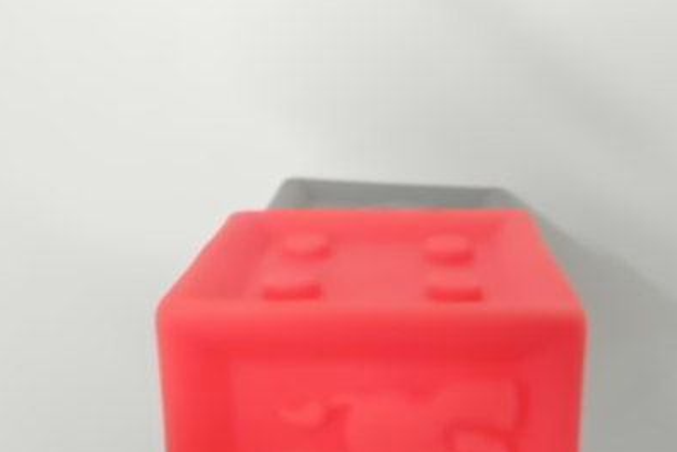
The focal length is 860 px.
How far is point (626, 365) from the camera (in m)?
0.22
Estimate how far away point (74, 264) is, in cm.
21.4
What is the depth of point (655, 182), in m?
0.21
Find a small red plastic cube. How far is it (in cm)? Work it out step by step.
Location: (375, 367)
Opposite edges: (168, 438), (576, 438)
Size in the image = 576 - 168 = 408 px
Physical size ≈ 5.2 cm
Depth = focal length * physical size / size in the image = 860 * 5.2 / 408 = 11.0 cm
